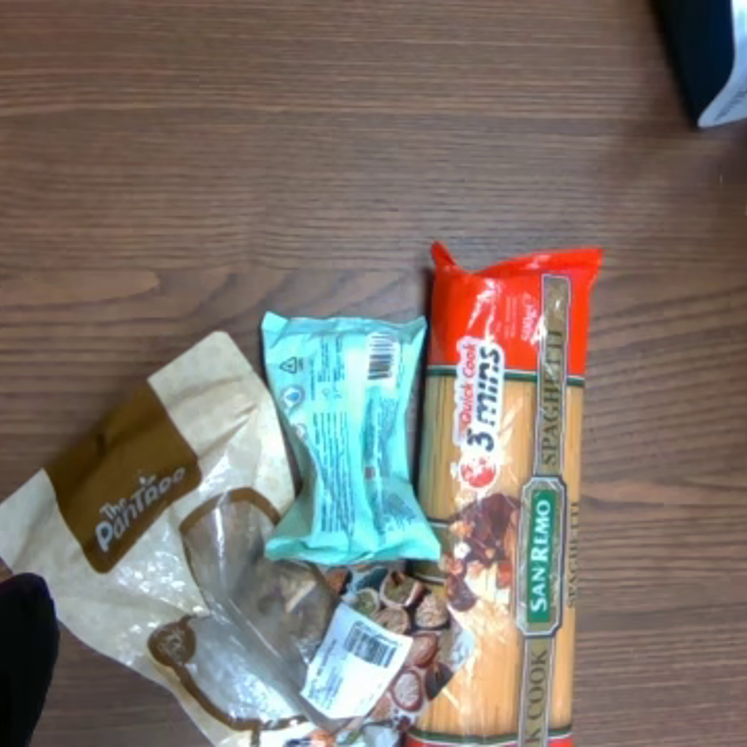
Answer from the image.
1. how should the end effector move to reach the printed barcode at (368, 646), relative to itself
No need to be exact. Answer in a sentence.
The hand-frame displacement from the fingertips to the printed barcode at (368, 646) is 2 cm to the left, 18 cm down and 15 cm forward.
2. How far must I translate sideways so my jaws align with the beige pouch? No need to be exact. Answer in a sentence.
Compared with the fingertips, the beige pouch sits off to the side by 12 cm to the left.
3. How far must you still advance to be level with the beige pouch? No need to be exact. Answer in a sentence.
The along-axis distance from the fingertips to the beige pouch works out to 18 cm.
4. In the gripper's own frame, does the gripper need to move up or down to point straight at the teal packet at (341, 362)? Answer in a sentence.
In the tool frame, the vertical direction toward the teal packet at (341, 362) is down.
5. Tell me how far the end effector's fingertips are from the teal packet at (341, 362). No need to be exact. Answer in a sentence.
The gap from the gripper tips to the teal packet is around 25 cm.
